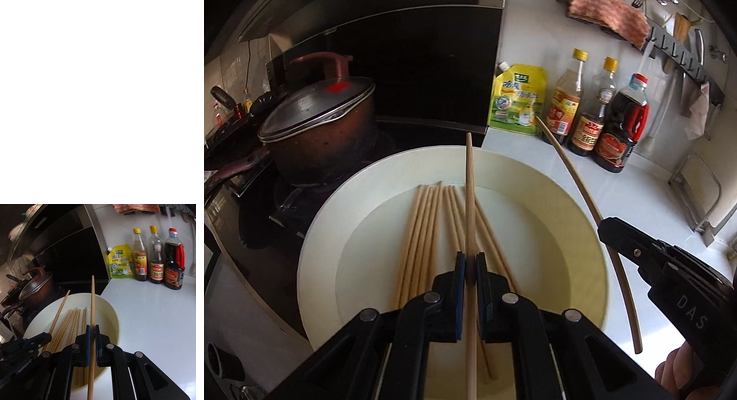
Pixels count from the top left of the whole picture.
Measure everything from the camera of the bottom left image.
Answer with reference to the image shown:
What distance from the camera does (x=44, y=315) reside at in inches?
11.55

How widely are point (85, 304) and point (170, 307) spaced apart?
305mm

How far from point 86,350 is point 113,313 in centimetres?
14.9

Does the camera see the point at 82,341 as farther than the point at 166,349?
No

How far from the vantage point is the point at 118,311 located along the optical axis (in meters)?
0.308

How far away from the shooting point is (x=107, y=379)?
0.505ft

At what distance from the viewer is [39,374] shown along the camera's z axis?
1.43 inches

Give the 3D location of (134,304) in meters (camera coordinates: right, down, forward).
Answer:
(0.131, 0.008, 0.310)

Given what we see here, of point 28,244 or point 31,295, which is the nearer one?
point 31,295

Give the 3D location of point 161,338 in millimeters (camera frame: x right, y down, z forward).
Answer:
(170, 92, 191)

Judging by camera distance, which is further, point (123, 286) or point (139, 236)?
point (123, 286)

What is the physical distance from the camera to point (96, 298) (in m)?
0.266

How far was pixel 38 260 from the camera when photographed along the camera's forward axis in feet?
1.939

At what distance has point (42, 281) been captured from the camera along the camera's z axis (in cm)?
30.3

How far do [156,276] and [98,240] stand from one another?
0.981ft

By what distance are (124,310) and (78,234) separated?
0.402 meters

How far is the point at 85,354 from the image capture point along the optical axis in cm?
6.6

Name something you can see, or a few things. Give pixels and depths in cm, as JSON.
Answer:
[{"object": "white desk", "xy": [159, 317], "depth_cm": 24.0}]
